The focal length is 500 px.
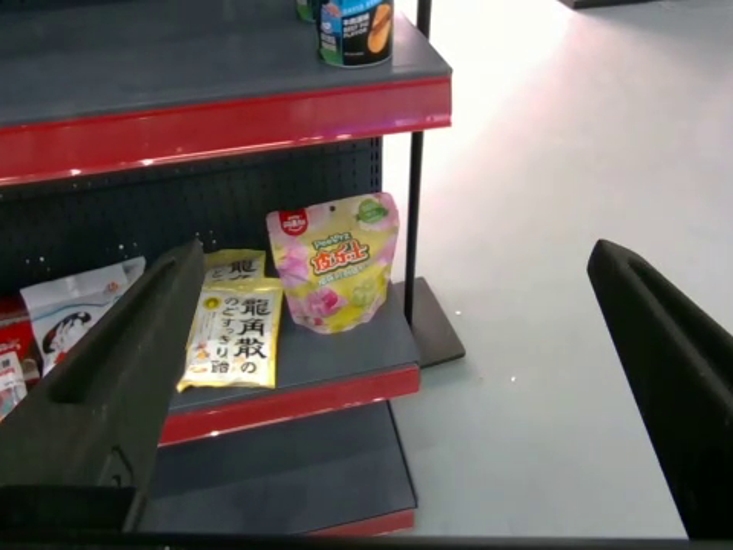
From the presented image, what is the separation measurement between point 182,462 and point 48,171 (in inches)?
32.40

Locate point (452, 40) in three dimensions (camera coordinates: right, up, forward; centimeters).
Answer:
(48.9, 132.8, 287.2)

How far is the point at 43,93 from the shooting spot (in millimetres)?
400

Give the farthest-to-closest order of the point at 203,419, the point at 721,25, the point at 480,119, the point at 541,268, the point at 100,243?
the point at 721,25 > the point at 480,119 > the point at 541,268 > the point at 100,243 > the point at 203,419

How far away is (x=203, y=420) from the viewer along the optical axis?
0.69m

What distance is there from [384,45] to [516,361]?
46.95 inches

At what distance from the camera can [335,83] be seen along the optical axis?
1.331 ft

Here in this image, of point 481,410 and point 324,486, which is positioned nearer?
point 324,486

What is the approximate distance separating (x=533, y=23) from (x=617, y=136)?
3.917 ft

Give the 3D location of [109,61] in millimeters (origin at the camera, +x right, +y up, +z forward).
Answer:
(-232, 192, 451)

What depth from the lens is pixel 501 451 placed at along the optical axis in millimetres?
1271

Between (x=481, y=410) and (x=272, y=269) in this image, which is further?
(x=481, y=410)

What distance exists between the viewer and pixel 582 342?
4.930 feet

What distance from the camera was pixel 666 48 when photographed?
286.0 centimetres

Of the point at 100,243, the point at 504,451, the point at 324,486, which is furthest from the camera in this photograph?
the point at 504,451

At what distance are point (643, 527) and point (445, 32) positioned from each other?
2.67 meters

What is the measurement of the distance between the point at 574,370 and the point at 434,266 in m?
0.54

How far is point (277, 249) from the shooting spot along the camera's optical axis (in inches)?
26.15

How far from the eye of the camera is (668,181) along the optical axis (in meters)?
2.06

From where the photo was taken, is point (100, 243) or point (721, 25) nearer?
point (100, 243)

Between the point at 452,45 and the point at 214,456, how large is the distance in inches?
101.12

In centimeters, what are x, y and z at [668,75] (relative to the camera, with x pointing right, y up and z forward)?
(156.3, 103.4, 265.0)

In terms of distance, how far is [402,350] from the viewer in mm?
757
